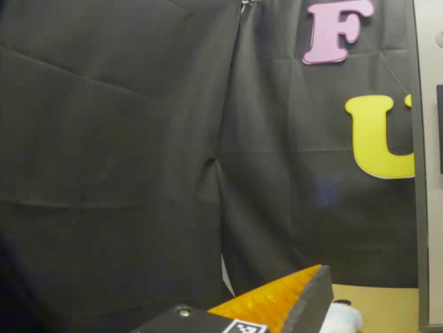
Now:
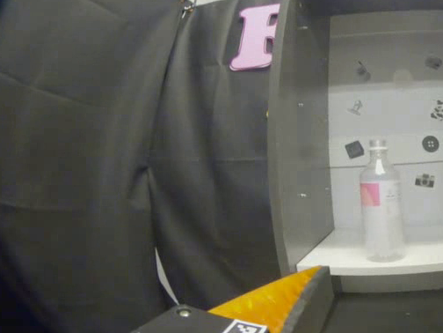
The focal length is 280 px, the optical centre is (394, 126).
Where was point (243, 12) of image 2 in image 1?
[310, 8]
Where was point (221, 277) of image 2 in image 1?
[288, 265]
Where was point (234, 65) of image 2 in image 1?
[307, 59]
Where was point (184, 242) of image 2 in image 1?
[251, 232]
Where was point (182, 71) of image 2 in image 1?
[250, 65]
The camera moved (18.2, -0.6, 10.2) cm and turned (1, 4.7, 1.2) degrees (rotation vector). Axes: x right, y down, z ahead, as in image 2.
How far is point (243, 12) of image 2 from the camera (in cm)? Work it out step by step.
Same point in image 1: (310, 8)
Lens distortion: too large to triangulate
Depth by eye: about 102.5 cm
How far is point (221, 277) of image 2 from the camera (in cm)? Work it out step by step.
Same point in image 1: (288, 265)
Lens distortion: too large to triangulate
Depth by eye: about 76.5 cm
